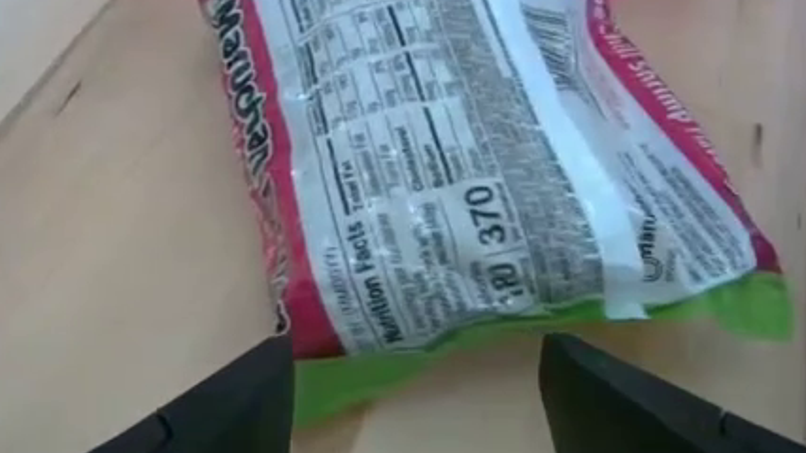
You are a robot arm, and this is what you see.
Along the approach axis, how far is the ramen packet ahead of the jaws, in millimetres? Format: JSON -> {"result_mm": 24}
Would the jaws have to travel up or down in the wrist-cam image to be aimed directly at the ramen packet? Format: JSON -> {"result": "up"}
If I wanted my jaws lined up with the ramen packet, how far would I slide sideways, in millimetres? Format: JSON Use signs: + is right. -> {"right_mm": 13}
